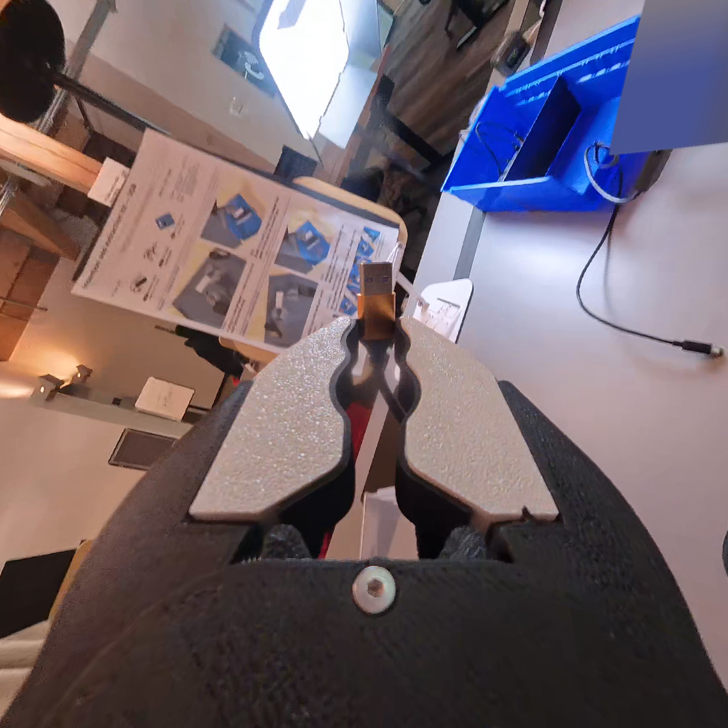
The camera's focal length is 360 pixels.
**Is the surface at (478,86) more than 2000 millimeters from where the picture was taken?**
Yes

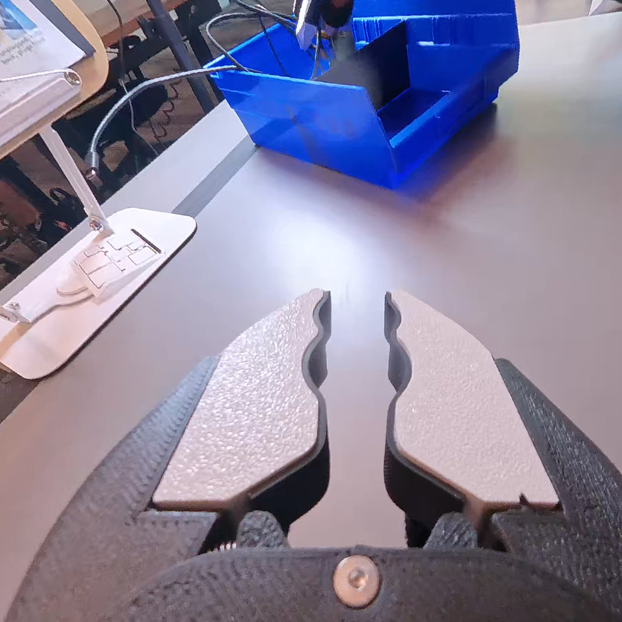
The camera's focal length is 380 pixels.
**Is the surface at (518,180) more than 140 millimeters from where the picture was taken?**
Yes

